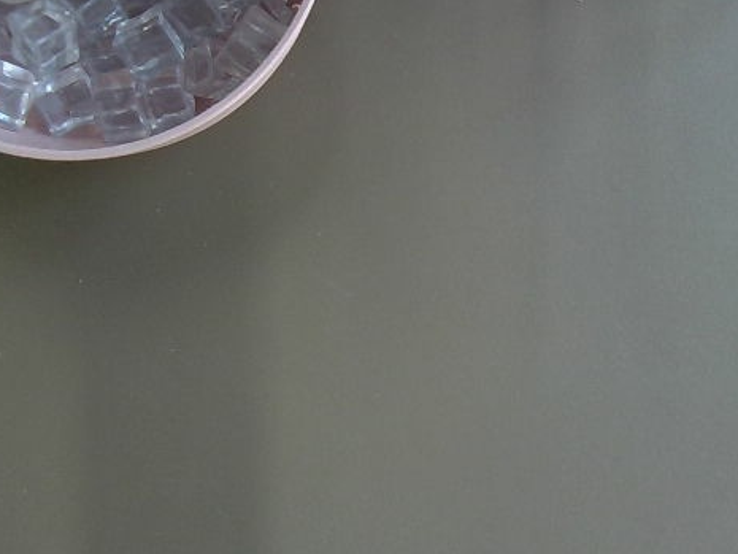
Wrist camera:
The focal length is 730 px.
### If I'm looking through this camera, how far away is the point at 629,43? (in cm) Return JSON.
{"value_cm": 36.2}

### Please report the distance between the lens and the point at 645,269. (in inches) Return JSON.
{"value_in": 14.4}

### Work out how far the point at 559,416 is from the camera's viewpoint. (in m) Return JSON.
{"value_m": 0.366}

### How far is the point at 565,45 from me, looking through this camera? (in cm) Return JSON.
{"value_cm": 36.2}

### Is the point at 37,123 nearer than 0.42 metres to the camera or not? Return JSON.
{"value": true}

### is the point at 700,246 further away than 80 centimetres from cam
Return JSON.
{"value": false}

